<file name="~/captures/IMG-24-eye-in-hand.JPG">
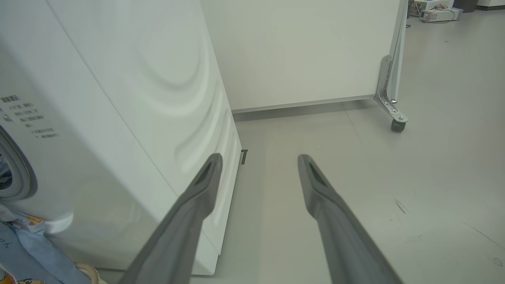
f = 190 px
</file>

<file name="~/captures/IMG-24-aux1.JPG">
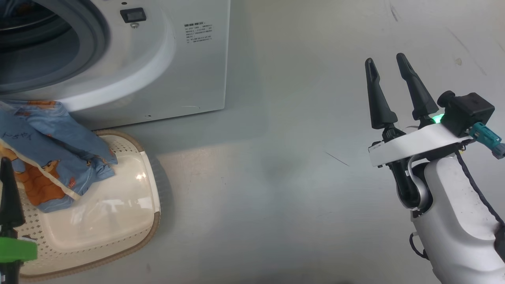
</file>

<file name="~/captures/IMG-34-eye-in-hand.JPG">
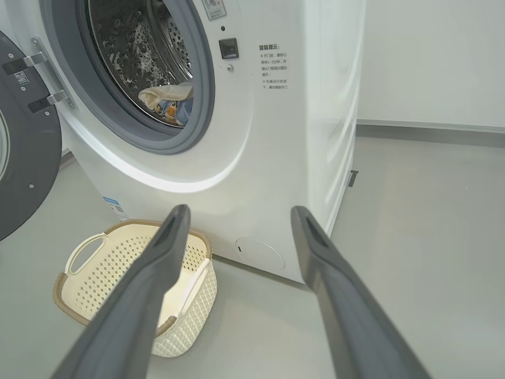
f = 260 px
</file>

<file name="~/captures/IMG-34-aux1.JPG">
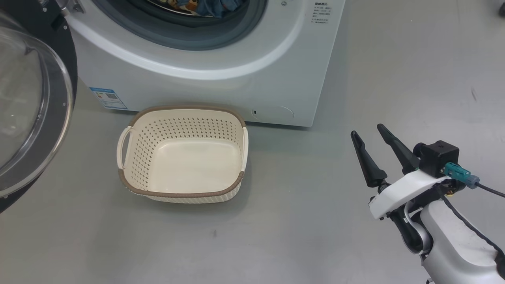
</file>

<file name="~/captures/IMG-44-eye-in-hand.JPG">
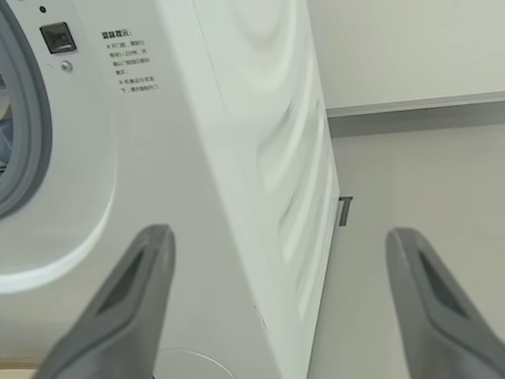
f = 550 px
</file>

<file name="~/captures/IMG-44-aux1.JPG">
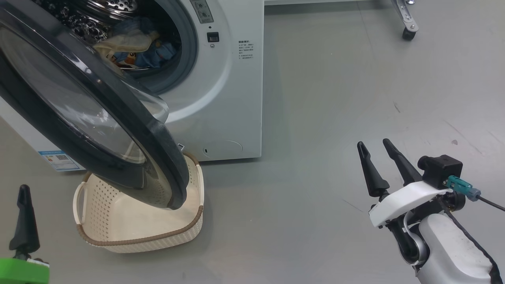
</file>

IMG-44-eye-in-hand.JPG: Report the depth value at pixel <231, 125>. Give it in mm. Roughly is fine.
Pixel <231, 125> is at a depth of 433 millimeters.
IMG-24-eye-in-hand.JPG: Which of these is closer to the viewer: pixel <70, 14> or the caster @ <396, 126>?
Of the two, pixel <70, 14> and the caster @ <396, 126>, the one nearest the camera is pixel <70, 14>.
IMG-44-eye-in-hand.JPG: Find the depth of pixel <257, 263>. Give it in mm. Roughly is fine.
In camera coordinates, pixel <257, 263> has a depth of 475 millimeters.
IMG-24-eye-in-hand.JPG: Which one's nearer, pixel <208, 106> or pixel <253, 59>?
When pixel <208, 106> and pixel <253, 59> are compared by distance to the camera, the closer is pixel <208, 106>.
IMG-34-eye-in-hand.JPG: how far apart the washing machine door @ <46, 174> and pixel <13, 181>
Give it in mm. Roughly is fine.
Pixel <13, 181> lies at a distance from the washing machine door @ <46, 174> of about 53 millimeters.
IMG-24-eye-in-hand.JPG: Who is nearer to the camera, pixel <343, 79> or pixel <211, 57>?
Checking pixel <343, 79> against pixel <211, 57>, the one with less depth is pixel <211, 57>.
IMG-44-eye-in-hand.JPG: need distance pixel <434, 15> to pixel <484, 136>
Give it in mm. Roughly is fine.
Measured point to point, pixel <434, 15> and pixel <484, 136> are 242 millimeters apart.
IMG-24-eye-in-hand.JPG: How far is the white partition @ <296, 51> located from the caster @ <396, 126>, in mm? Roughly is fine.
The actual distance between the white partition @ <296, 51> and the caster @ <396, 126> is close to 431 millimeters.
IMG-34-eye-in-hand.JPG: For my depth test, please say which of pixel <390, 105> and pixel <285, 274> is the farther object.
Ranking pixel <390, 105> and pixel <285, 274> by depth, the farther comes out as pixel <390, 105>.
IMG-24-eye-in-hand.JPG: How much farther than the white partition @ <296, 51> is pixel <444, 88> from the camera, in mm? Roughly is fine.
Subtracting the depth of the white partition @ <296, 51> from that of pixel <444, 88> gives 144 millimeters.
